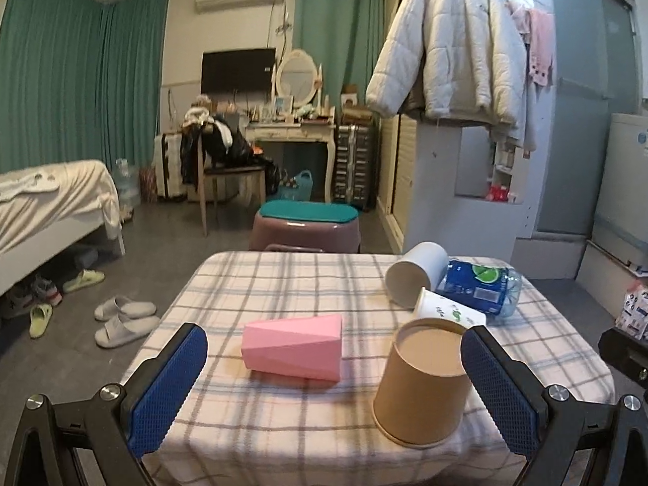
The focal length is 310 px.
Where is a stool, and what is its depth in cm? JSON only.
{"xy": [284, 224], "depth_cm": 89.4}
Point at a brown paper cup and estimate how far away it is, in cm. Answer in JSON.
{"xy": [418, 404], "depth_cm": 20.5}
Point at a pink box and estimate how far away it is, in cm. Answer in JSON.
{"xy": [304, 347], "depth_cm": 27.3}
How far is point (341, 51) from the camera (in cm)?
246.1
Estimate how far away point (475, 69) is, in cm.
98.0
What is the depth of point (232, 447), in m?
0.210
